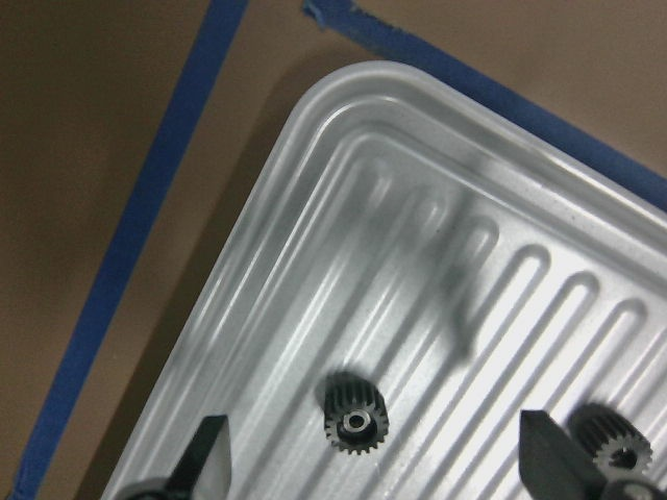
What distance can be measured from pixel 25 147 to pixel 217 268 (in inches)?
2.72

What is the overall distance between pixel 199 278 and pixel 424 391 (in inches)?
3.41

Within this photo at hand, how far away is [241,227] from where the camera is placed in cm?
15.4

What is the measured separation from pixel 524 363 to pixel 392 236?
0.214ft

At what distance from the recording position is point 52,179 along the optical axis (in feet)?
0.497

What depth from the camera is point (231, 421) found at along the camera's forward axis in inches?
6.73

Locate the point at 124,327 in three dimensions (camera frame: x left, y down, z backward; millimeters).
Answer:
(71, 26, -164)

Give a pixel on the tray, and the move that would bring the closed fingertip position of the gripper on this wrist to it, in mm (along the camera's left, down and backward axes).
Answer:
(343, 207), offset (9, -71, 6)

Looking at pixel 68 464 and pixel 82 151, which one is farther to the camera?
pixel 68 464

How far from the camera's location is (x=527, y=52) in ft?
0.483

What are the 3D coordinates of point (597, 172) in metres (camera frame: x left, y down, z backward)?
(-0.084, -0.025, -0.154)

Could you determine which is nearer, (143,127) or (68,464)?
(143,127)

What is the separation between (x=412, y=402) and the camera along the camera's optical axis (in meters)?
0.171

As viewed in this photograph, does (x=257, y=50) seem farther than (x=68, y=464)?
No

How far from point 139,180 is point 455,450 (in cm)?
14.4

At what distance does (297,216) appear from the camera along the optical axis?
0.506ft

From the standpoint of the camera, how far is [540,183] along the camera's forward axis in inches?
6.05

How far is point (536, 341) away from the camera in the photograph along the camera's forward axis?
16.6cm
